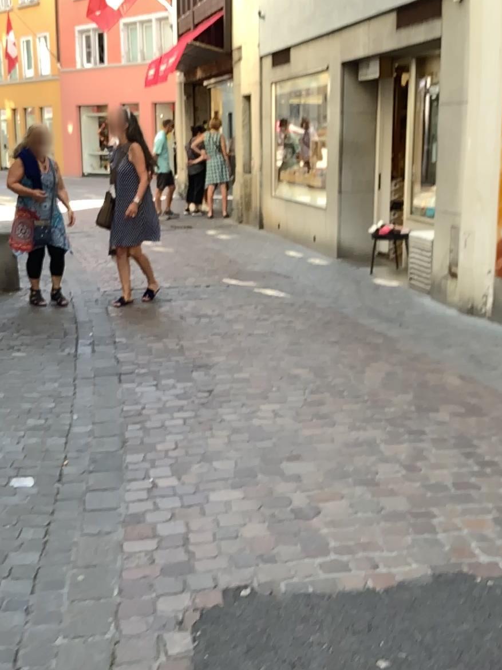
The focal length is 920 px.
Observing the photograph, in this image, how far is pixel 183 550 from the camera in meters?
3.11

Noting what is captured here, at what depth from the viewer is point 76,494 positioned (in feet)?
11.9

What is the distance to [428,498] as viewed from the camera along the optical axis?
354cm

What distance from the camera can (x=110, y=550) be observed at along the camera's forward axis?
313cm

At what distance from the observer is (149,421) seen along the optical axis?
14.9 ft

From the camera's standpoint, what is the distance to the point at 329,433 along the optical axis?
14.2 feet

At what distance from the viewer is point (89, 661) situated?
2471 millimetres

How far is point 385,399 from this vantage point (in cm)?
488

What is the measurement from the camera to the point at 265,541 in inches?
125
